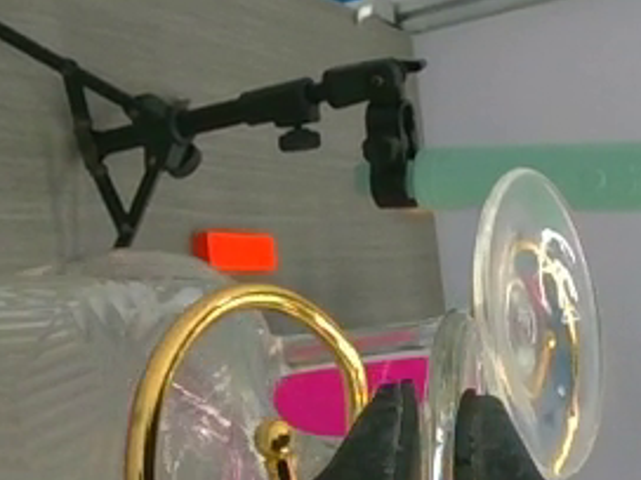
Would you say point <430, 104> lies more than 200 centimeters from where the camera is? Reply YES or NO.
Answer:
NO
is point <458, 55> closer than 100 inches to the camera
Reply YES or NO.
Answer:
YES
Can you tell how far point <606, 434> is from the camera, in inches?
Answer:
about 38 inches
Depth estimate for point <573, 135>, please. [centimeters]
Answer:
about 98 centimeters
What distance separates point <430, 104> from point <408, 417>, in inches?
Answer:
about 38 inches
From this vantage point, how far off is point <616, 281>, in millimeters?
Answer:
about 957 millimeters
